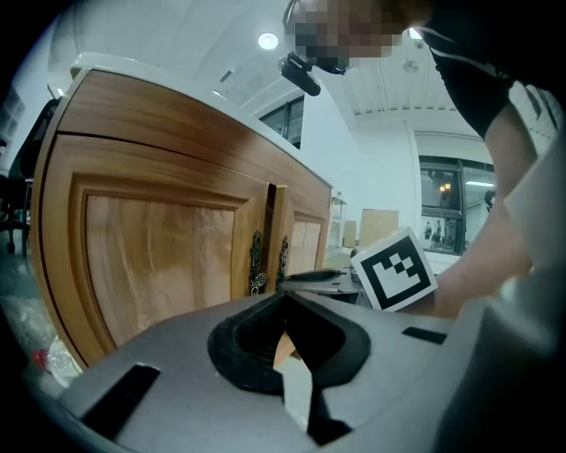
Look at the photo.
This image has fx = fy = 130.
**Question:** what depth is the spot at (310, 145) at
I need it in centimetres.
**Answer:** 295.0 cm

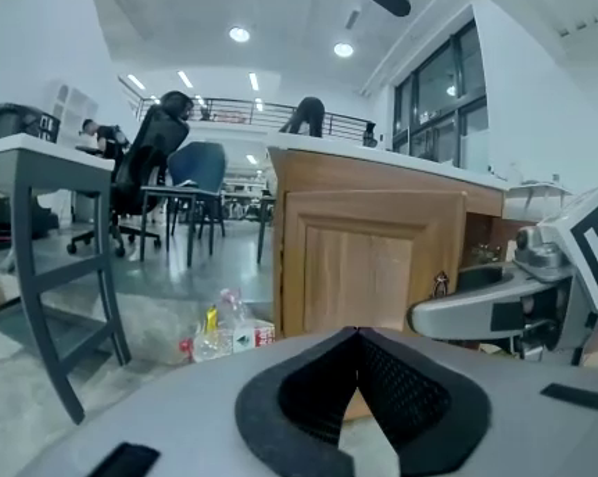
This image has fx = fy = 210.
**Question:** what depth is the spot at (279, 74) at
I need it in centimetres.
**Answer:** 562.5 cm

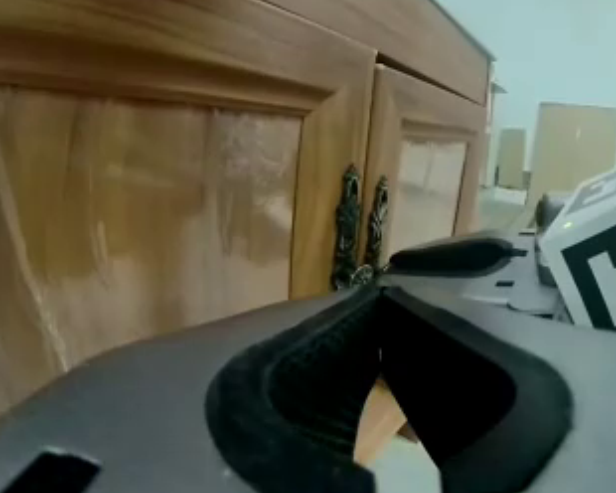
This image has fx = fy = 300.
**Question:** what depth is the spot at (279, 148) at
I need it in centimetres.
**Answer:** 15.3 cm

